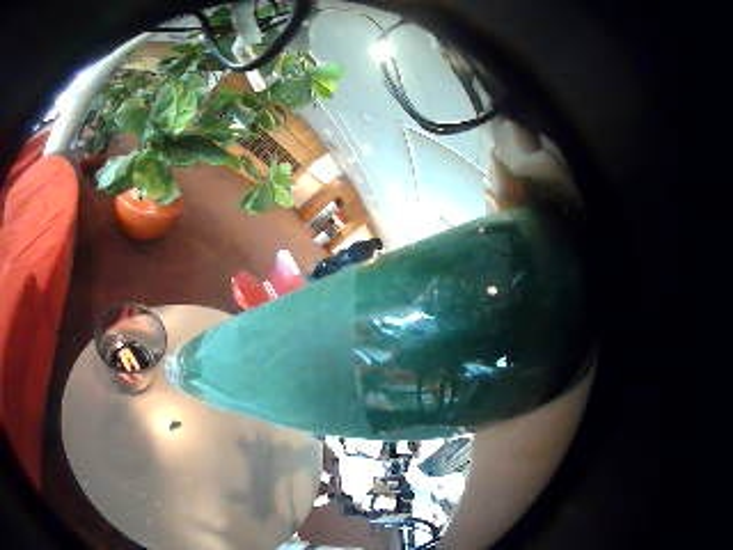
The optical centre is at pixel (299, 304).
1. For the log: distance between point (202, 409) and point (303, 253) in m?
4.28
2. depth of point (255, 154)
Measure in m.
4.43
3. How much distance separates the camera from point (175, 250) in m?
1.45
4. Tell me the distance between point (191, 189) and point (209, 191). Measure in m.
0.48
